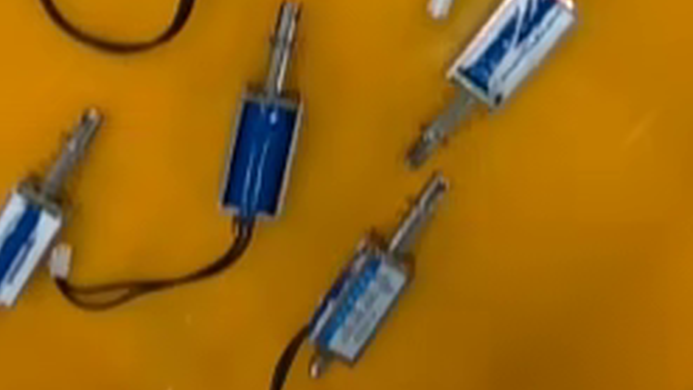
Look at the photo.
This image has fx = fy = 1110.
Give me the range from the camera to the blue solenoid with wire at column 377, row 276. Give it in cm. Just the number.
26.5
